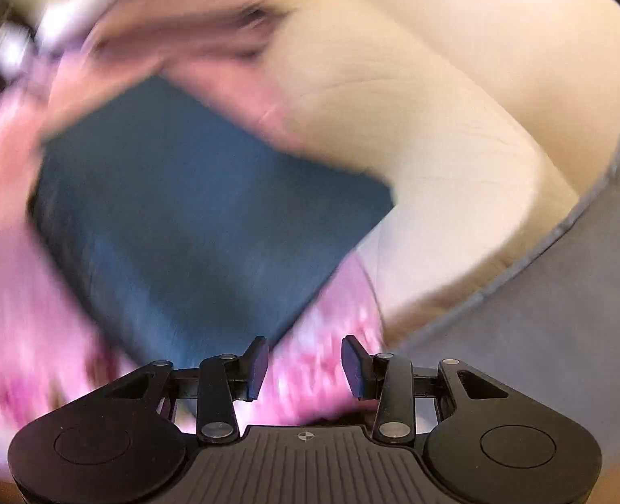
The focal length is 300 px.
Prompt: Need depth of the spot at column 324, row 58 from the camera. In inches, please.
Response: Close to 17.8 inches.

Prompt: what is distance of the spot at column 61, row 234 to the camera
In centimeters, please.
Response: Approximately 23.1 centimeters.

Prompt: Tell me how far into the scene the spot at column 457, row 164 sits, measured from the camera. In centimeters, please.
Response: I'd say 31.5 centimeters.

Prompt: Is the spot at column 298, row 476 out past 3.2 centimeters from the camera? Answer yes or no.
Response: Yes.

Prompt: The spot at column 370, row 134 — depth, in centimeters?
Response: Somewhere near 38.5 centimeters.

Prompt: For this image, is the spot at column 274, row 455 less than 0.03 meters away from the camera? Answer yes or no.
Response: No.

